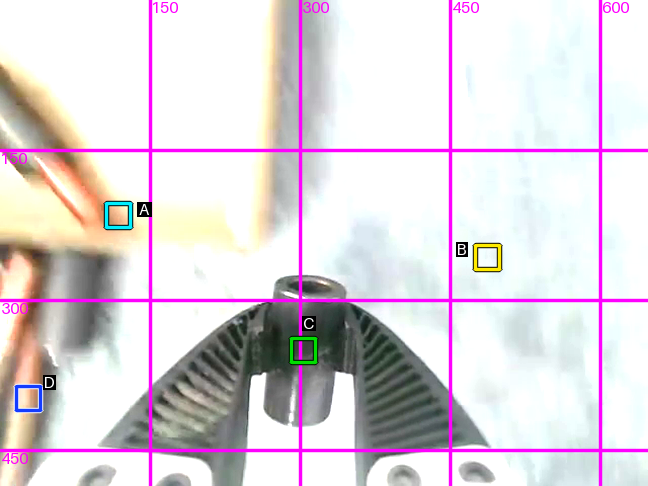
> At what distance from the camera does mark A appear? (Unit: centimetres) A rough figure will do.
17
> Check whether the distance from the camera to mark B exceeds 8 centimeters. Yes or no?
yes
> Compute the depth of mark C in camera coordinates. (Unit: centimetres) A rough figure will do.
11
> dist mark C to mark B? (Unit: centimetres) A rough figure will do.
9
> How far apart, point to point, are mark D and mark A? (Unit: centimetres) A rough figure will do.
7
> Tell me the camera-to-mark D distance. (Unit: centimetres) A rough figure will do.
16
